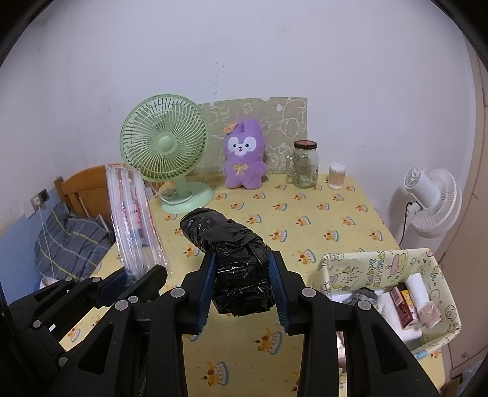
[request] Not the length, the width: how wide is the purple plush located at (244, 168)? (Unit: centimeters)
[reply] 12.0
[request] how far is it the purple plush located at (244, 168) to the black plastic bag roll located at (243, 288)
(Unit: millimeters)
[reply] 478
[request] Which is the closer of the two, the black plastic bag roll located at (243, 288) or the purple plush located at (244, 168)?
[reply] black plastic bag roll
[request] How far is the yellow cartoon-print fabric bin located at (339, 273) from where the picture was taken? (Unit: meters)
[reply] 0.216
